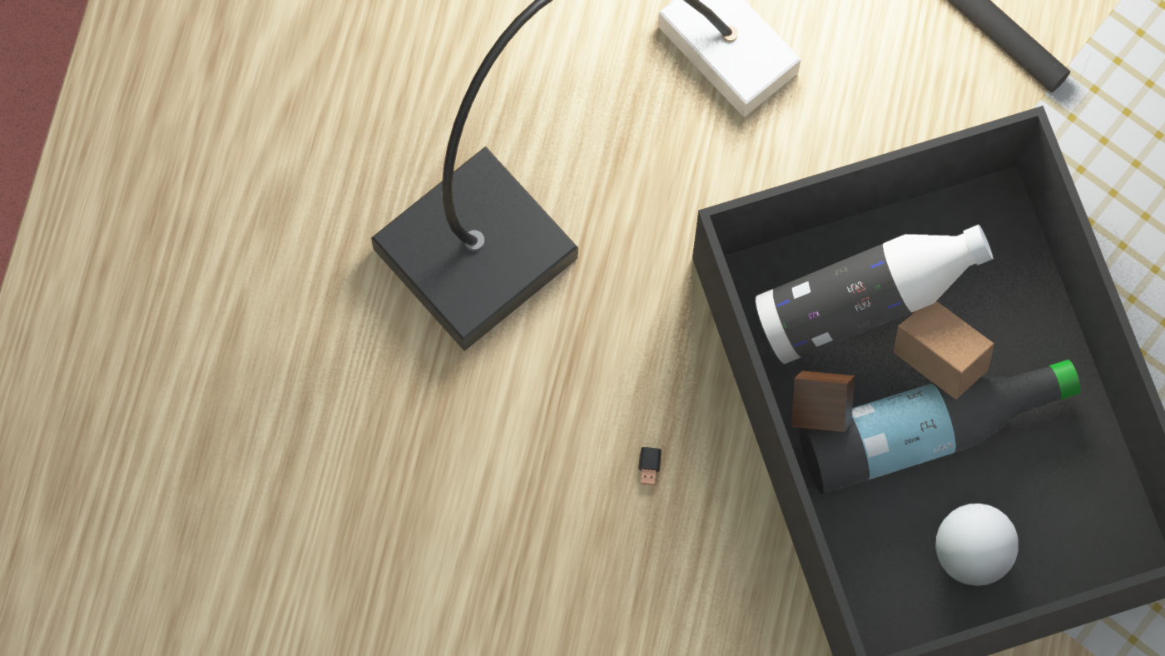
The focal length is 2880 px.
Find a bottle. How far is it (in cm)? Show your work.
Pixel: (865, 290)
Edge pixels: (766, 332), (986, 241)
Apparent size = sqrt((986 - 766)**2 + (332 - 241)**2) = 238 px
True size ~ 19.3 cm
Distance from the camera = focal length * true size / apparent size = 2880 * 19.3 / 238 = 233.5 cm
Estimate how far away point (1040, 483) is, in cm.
239.9
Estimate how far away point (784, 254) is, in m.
2.459
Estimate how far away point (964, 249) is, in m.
2.330
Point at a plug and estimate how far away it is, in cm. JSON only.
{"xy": [649, 464], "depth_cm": 239.5}
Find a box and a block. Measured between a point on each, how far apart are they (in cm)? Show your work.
Box: pixel (944, 348), depth ~ 233.9 cm
Block: pixel (823, 401), depth ~ 232.1 cm
Offset in the image plane ~ 10.8 cm
Depth offset = 233.9 - 232.1 = 1.8 cm
Total distance = sqrt(offset in the image plane**2 + depth offset**2) = sqrt(10.8**2 + 1.8**2) = 10.9 cm
